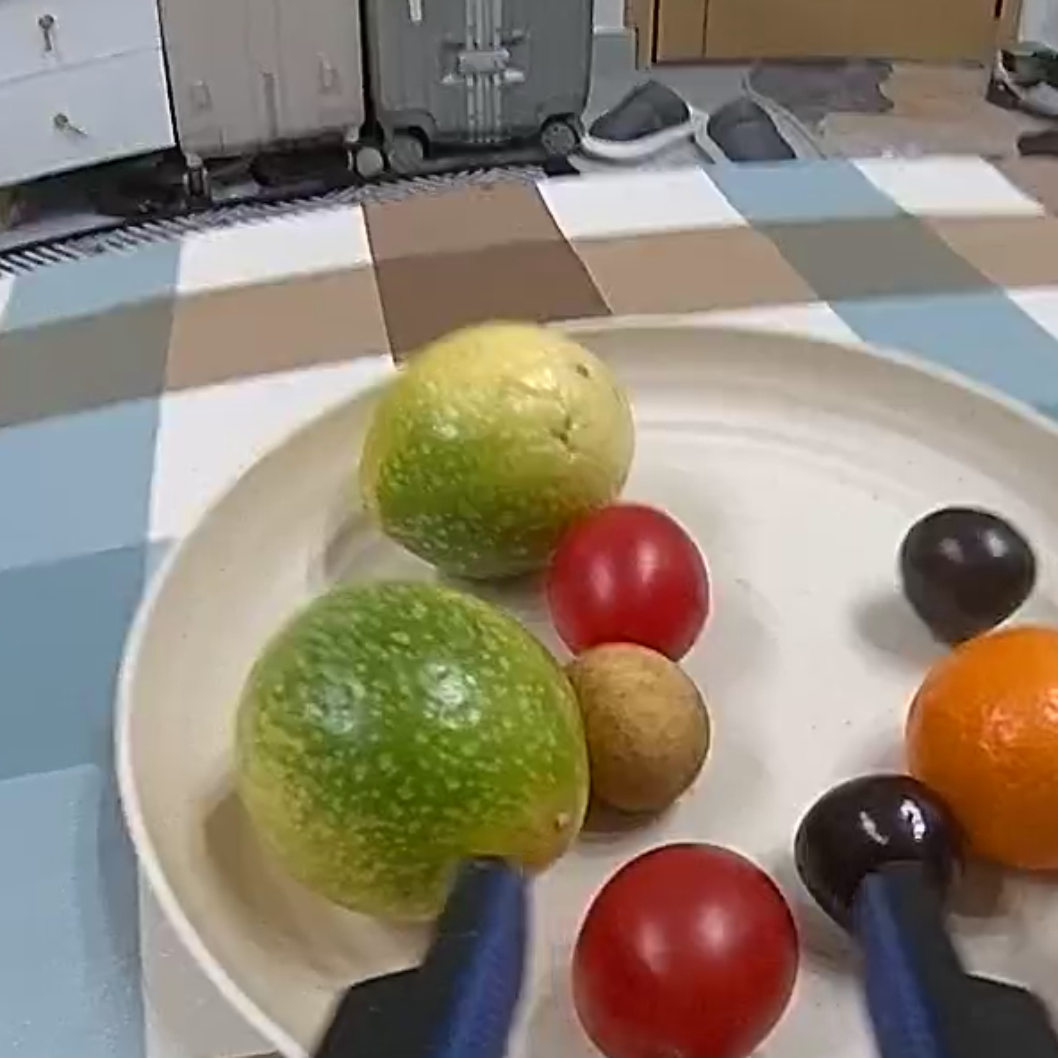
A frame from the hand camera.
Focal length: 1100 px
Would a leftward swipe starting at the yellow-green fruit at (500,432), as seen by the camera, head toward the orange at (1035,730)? no
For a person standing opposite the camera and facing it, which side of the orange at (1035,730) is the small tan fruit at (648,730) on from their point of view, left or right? right
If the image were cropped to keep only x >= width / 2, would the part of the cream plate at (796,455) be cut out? no
